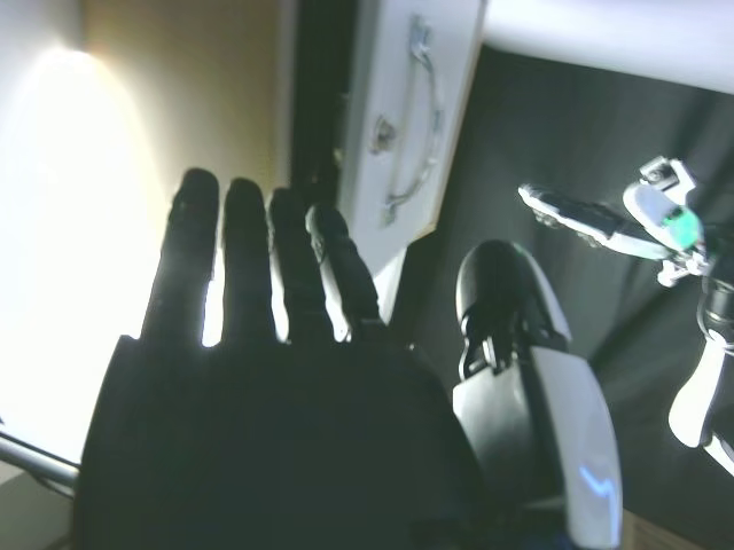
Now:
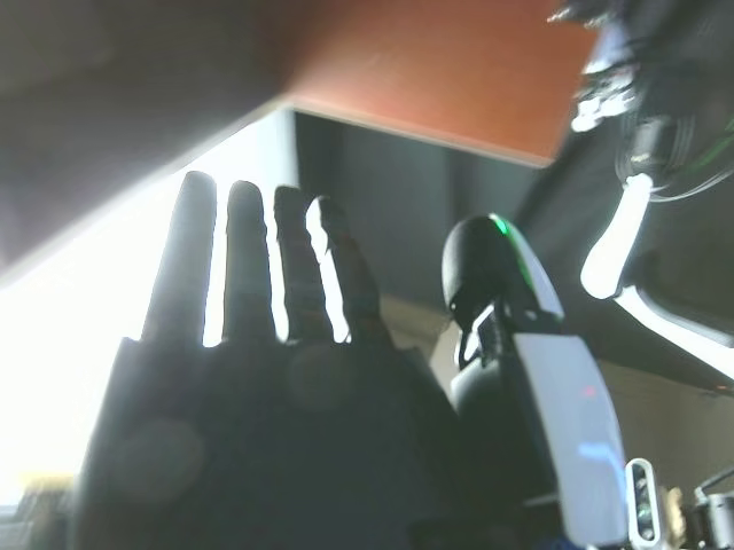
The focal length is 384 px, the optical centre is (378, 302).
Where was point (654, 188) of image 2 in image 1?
[728, 344]
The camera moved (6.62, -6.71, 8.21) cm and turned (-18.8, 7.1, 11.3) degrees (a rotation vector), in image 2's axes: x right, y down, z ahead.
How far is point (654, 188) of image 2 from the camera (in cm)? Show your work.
In image 1: (728, 344)
Lens distortion: too large to triangulate
Depth: about 45.8 cm
